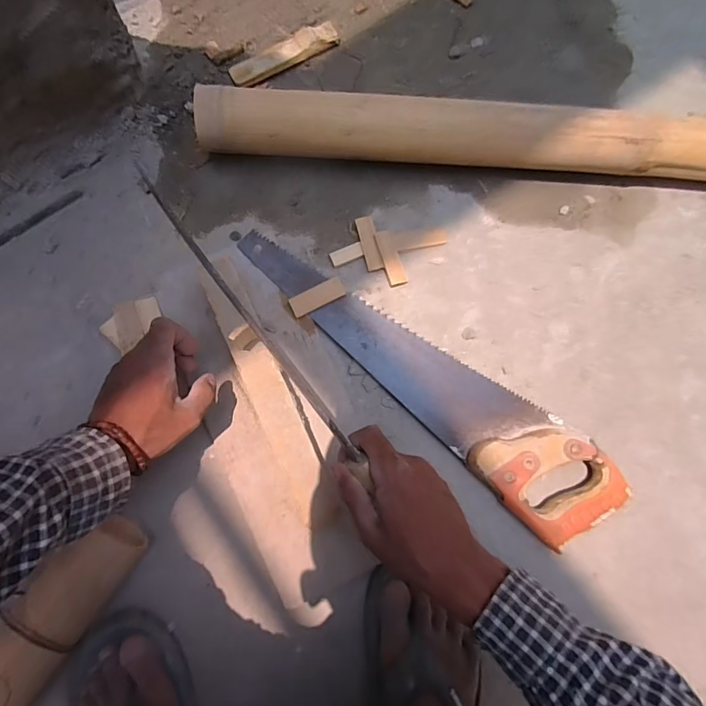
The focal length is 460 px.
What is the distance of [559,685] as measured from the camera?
0.295 meters

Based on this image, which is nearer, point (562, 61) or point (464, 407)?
point (464, 407)

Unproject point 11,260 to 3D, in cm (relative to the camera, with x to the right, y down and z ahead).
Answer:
(-38.9, -10.5, 48.9)

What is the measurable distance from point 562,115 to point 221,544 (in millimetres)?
599

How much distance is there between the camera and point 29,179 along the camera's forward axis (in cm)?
49.8

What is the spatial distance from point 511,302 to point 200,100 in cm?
41.6

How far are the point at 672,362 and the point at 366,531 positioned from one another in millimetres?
451

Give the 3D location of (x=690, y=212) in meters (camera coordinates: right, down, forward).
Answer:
(0.421, -0.178, 0.606)

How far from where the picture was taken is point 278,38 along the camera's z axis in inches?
22.18

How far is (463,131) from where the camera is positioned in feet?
1.712

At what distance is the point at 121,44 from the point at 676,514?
77.9cm

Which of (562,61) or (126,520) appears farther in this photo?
(562,61)

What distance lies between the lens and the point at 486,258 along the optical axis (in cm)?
56.1

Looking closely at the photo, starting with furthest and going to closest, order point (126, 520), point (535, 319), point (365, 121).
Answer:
point (535, 319), point (365, 121), point (126, 520)

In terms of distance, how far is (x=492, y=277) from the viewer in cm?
55.7

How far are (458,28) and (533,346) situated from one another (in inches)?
16.72

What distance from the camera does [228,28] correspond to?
1.854 feet

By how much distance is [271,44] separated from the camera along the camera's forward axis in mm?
563

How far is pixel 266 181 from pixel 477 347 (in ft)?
1.066

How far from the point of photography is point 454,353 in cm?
54.5

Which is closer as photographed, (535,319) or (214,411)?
(214,411)

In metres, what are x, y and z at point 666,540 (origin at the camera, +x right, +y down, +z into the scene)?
(0.343, 0.206, 0.536)

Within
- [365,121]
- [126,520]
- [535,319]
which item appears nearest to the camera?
[126,520]
